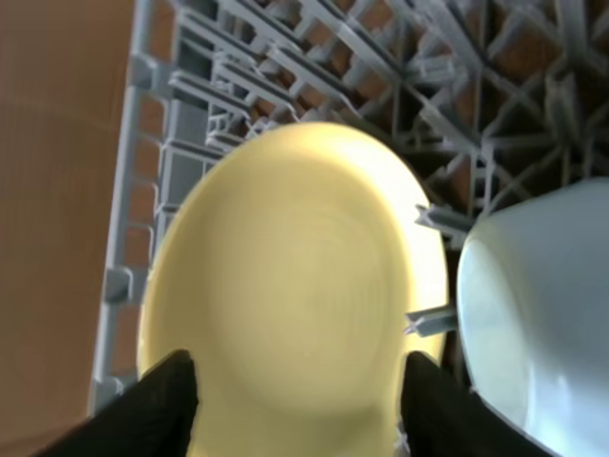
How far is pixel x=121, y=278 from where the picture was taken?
It's 35.4 centimeters away.
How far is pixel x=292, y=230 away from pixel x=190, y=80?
Roughly 23.1 centimeters.
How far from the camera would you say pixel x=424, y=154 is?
28.1 centimeters or so.
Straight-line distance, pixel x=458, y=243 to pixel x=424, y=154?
Around 6.5 centimeters.
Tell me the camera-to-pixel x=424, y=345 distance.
Approximately 24.1 centimeters.
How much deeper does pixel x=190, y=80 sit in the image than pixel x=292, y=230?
Around 16.2 centimeters deeper.
